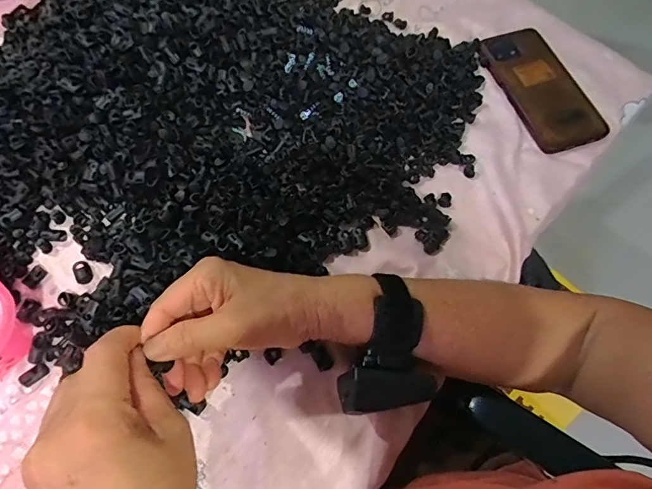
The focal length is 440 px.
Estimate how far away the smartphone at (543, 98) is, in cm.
49.2
